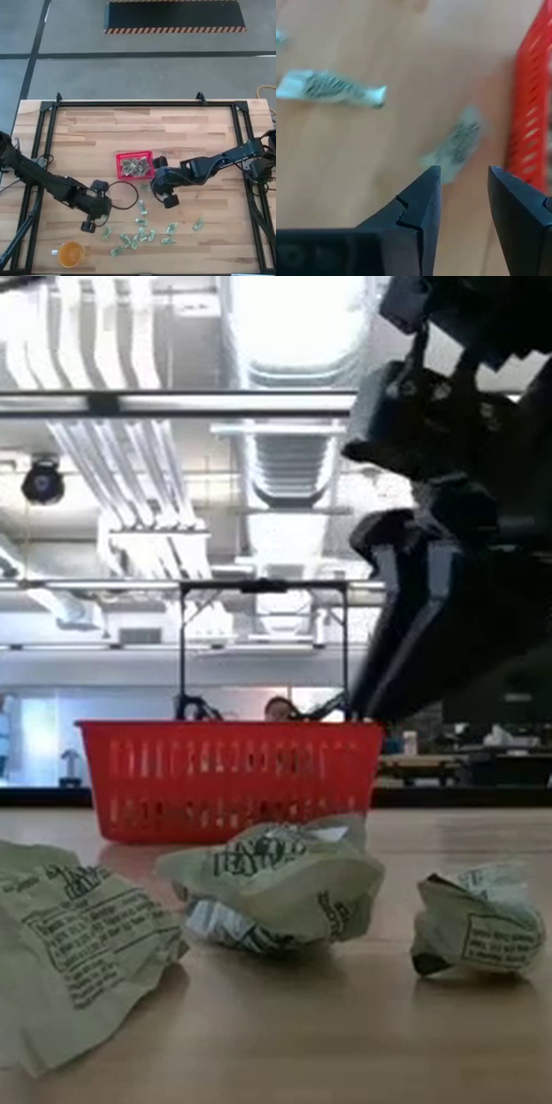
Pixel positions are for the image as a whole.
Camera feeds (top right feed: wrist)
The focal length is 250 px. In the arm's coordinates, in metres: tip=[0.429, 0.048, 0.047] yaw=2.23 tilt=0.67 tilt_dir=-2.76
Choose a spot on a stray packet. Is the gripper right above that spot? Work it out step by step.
Stray packet: pixel (454, 146)
Going straight down, the gripper lands at: (444, 189)
Offset right in the picture ≈ 0.004 m
Offset up in the picture ≈ 0.026 m
Picture right, in the arm's axes = (cos(yaw), sin(yaw)) = (cos(2.23), sin(2.23)) = (-0.612, 0.790)
Picture up, in the arm's axes = (-sin(yaw), cos(yaw)) = (-0.790, -0.612)
Move = offset right × picture right + offset up × picture up = 0.004 × (-0.612, 0.790) + 0.026 × (-0.790, -0.612) = (-0.023, -0.013) m
Target = tip + move = (0.429, 0.048) + (-0.023, -0.013) = (0.406, 0.035) m
Distance to move = √((-0.023)² + (-0.013)²) = 0.026 m
Lined up (within 0.02 m)? 0.026 ≥ 0.02, so no
